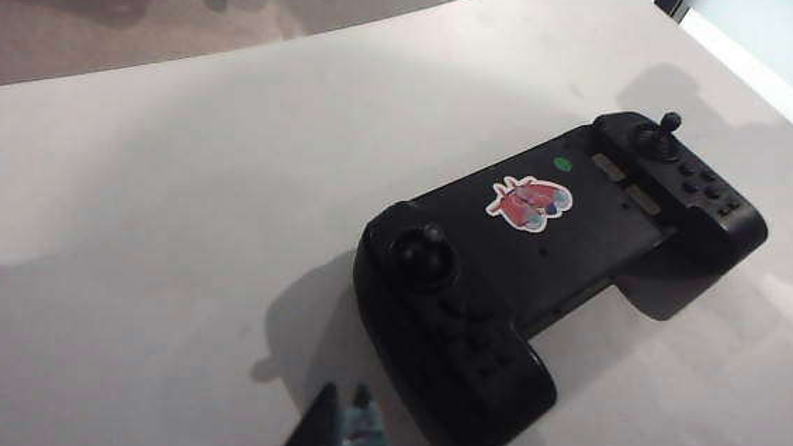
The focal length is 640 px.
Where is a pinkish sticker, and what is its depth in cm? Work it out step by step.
Pixel: (527, 200)
Edges: (497, 194), (561, 213)
Span in the image = sqrt((561 - 497)**2 + (213 - 194)**2) = 67 px
Physical span ~ 3.6 cm
Distance = focal length * physical span / span in the image = 640 * 3.6 / 67 = 34.4 cm
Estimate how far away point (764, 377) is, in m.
0.343
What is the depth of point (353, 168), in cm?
37.2
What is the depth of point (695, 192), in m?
0.365
